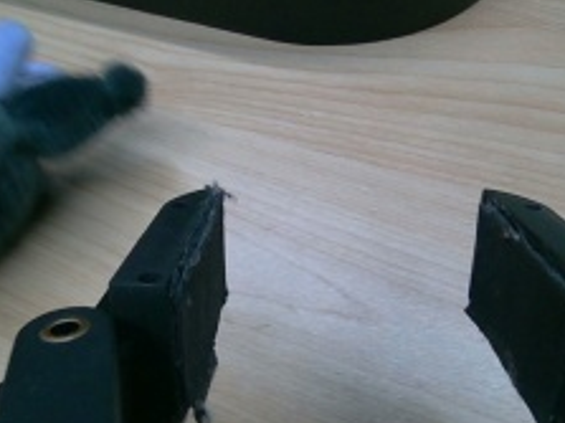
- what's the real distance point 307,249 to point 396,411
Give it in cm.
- 5.0 cm
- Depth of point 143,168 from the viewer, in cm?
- 18.1 cm
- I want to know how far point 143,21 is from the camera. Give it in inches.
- 9.0 in
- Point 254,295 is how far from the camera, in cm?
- 14.9 cm
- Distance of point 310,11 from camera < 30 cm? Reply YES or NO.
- YES
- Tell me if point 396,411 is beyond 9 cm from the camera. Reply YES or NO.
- YES
